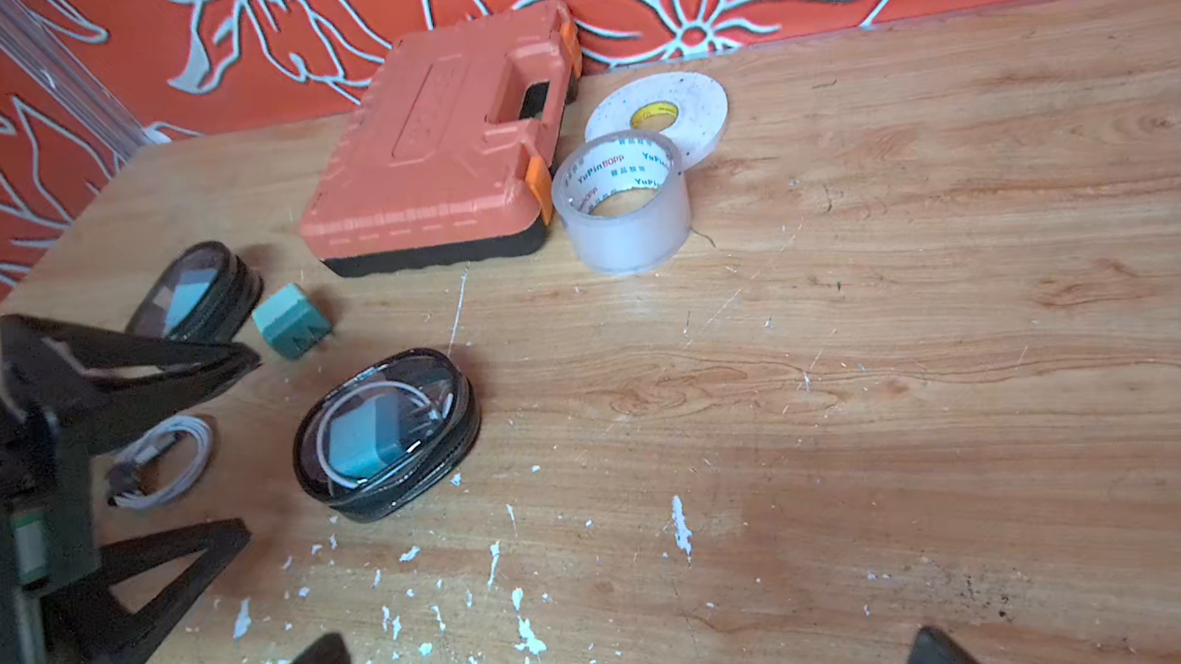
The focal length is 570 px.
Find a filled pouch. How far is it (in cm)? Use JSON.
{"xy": [385, 433], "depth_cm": 33.1}
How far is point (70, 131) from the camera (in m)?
0.698
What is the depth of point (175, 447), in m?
0.411
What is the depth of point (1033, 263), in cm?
33.0
